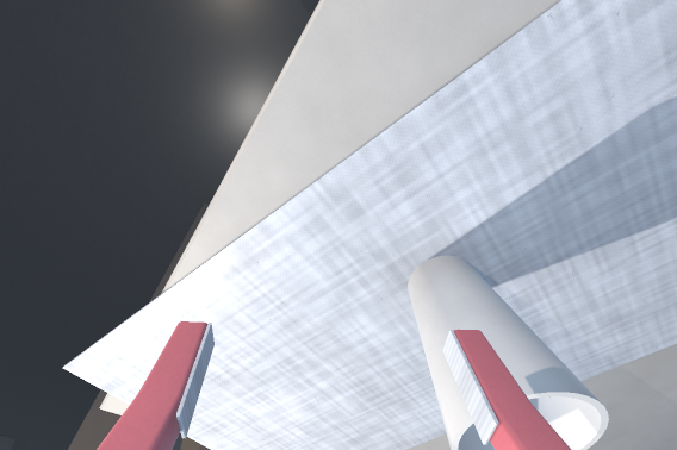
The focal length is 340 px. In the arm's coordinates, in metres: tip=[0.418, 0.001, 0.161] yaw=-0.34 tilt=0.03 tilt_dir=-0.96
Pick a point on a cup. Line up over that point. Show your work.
Cup: at (525, 355)
Spot straight below the gripper: (315, 187)
Error right in the picture: about 0.091 m
Error up in the picture: about -0.040 m
Picture right, in the arm's axes = (cos(yaw), sin(yaw)) = (cos(-0.34), sin(-0.34)) = (0.943, -0.333)
Picture up, in the arm's axes = (-sin(yaw), cos(yaw)) = (0.333, 0.943)
Move = error right * picture right + error up * picture up = 0.091 * (0.943, -0.333) + (-0.040) * (0.333, 0.943) = (0.072, -0.068) m
Goal = tip + move = (0.418, 0.001) + (0.072, -0.068) = (0.490, -0.067) m
Length of the move = sqrt(0.072^2 + (-0.068)^2) = 0.099 m
Lined up before moving (within 0.02 m)? 0.099 >= 0.02, so no
